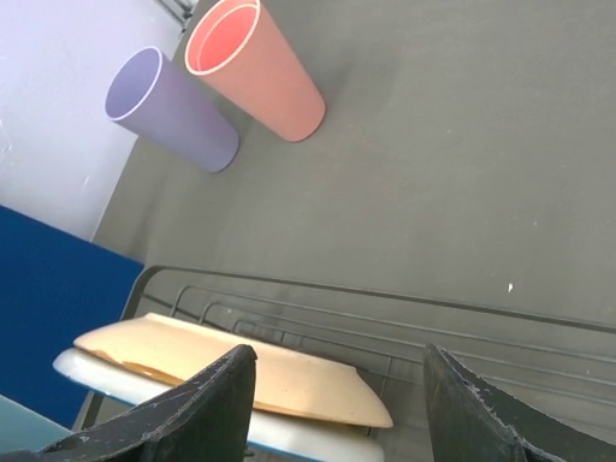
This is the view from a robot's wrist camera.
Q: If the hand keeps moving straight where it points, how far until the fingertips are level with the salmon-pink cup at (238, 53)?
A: 325 millimetres or so.
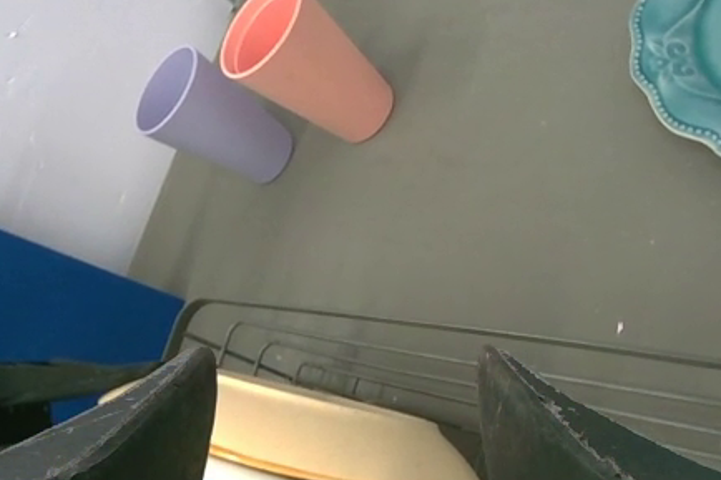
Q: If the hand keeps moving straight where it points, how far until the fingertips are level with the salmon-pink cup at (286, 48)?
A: 336 millimetres or so.
